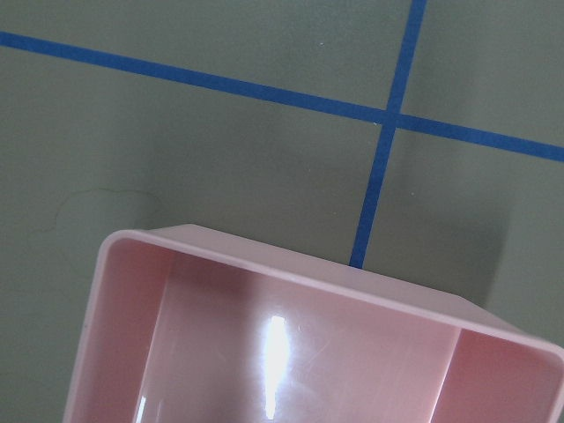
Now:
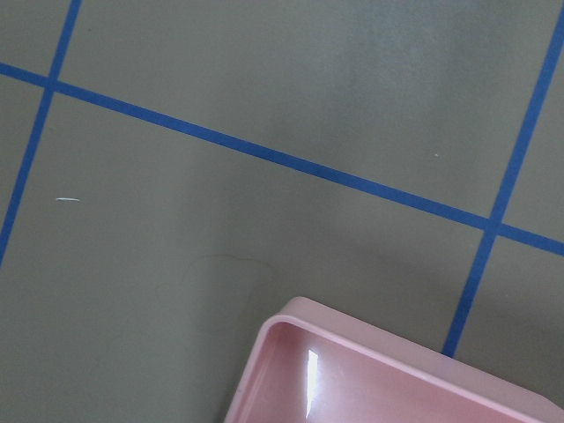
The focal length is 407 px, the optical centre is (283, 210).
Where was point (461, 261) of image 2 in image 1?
[360, 162]
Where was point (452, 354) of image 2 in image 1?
[360, 265]
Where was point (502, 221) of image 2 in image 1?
[400, 111]
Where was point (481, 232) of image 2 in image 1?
[379, 126]
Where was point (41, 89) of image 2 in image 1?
out of view
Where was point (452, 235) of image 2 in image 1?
[347, 134]
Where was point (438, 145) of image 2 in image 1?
[321, 32]
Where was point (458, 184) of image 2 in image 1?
[348, 74]
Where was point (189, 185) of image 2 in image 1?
[45, 112]
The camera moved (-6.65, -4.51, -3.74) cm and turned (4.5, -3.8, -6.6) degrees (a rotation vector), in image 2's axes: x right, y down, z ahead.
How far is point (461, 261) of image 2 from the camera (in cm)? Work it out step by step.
In image 1: (360, 162)
Lens distortion: small
With the camera's turn undone = (360, 162) rotated by (-4.5, 3.8, 6.6) degrees = (391, 204)
Disparity in x = 391 - 461 = -70 px
Pixels from centre = 391 - 283 = 108 px
Depth = (focal length × move right - pixels from centre × move ahead) / disparity = (407 × (-6.65) - 108 × (-3.74)) / (-70) = (-2706.55 - (-403.92)) / (-70) = -2302.63 / (-70) = 32.9 cm
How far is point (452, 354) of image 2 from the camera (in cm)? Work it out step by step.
In image 1: (360, 265)
Lens distortion: small
With the camera's turn undone = (360, 265) rotated by (-4.5, 3.8, 6.6) degrees = (381, 309)
Disparity in x = 381 - 452 = -71 px
Pixels from centre = 381 - 283 = 98 px
Depth = (focal length × move right - pixels from centre × move ahead) / disparity = (407 × (-6.65) - 98 × (-3.74)) / (-71) = (-2706.55 - (-366.52)) / (-71) = -2340.03 / (-71) = 33.0 cm
